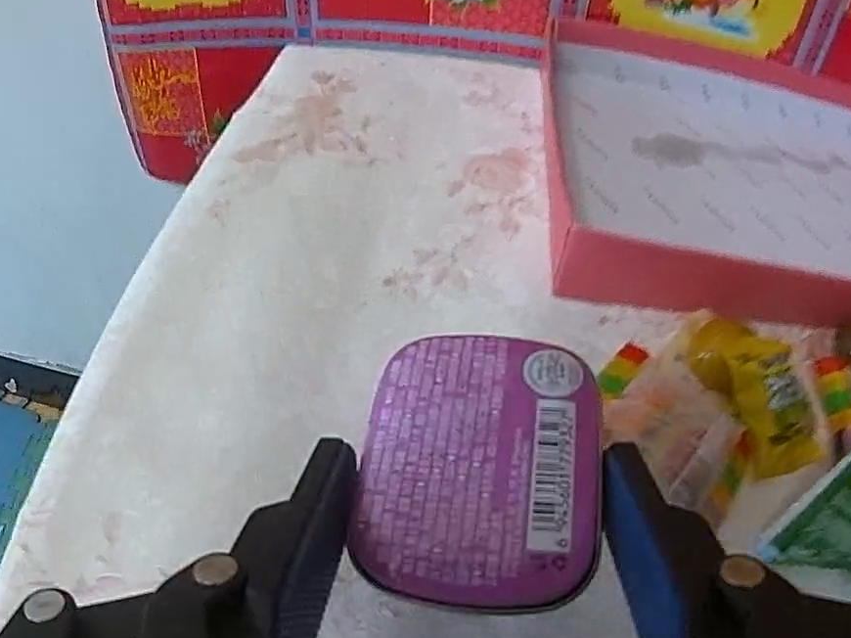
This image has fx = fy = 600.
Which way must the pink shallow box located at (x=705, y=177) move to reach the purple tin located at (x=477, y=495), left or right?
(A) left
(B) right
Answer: A
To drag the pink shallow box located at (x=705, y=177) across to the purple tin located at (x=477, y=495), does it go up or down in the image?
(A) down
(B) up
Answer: A
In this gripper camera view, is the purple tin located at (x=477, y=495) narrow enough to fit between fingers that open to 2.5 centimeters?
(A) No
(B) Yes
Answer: A
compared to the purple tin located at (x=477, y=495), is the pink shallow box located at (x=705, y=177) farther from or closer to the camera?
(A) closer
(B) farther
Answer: B
